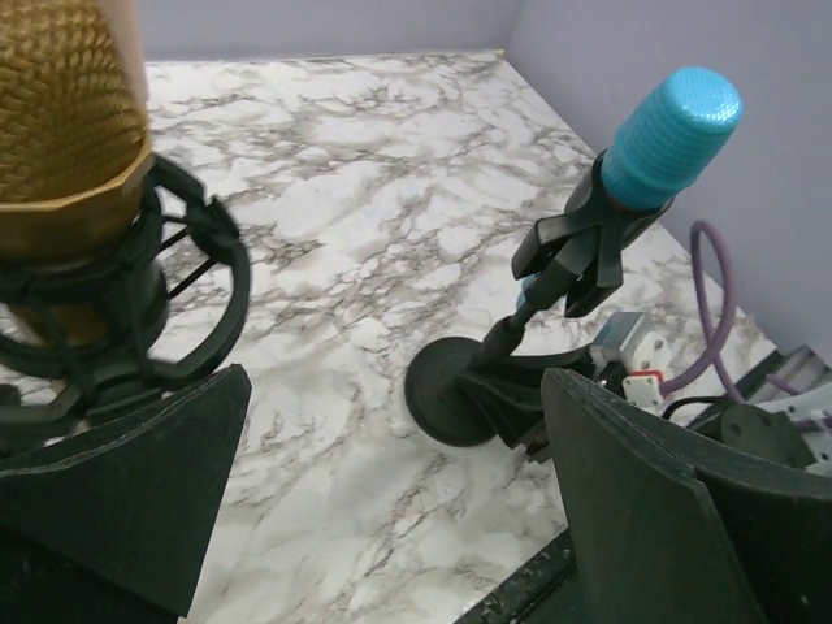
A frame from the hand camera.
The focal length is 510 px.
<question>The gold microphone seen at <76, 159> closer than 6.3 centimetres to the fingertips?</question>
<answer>Nope.</answer>
